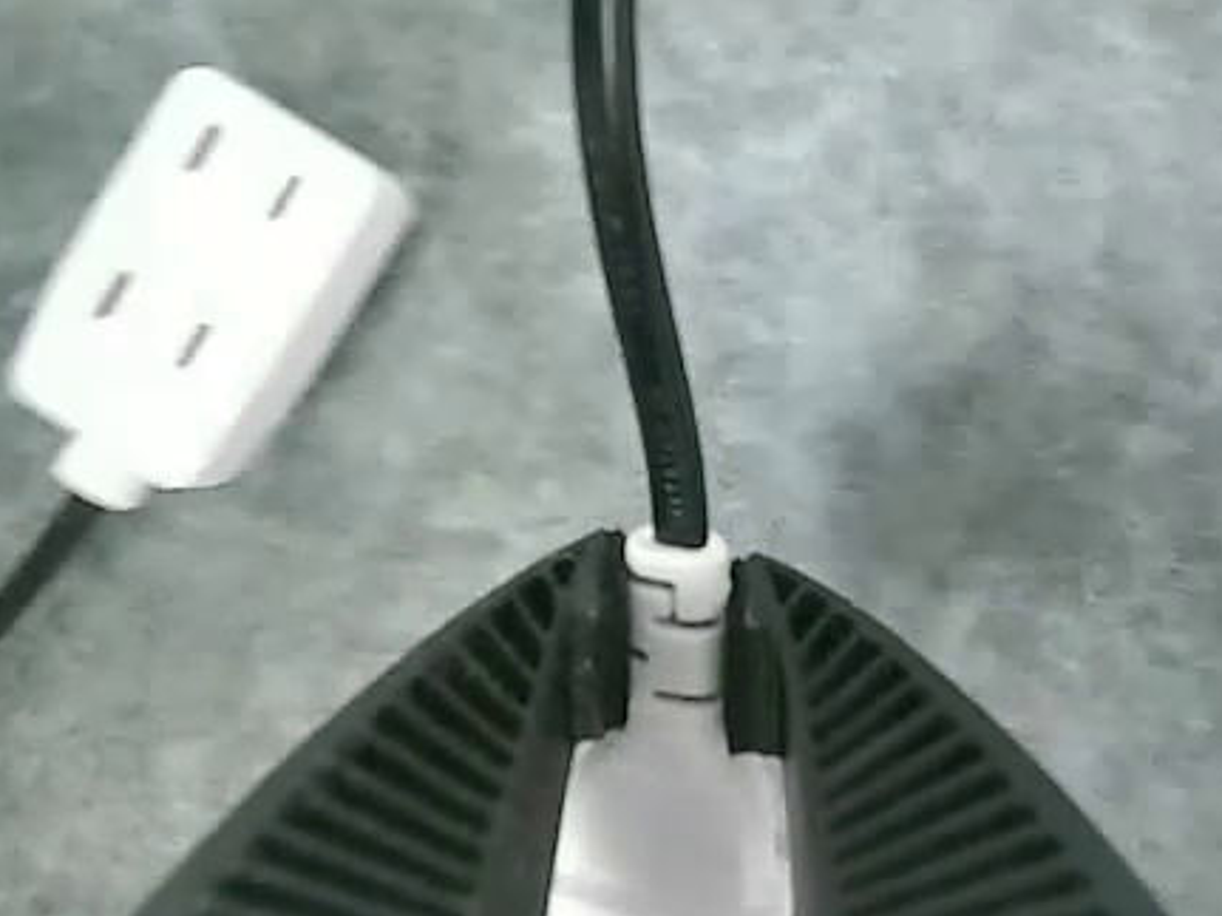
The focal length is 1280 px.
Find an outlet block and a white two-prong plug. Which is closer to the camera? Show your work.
Outlet block: at (205, 307), depth ~ 17.2 cm
White two-prong plug: at (670, 809), depth ~ 13.7 cm
Compare the depths: 13.7 < 17.2
Answer: white two-prong plug
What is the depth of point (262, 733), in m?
0.187
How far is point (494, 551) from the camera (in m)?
0.189
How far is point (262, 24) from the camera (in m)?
0.189
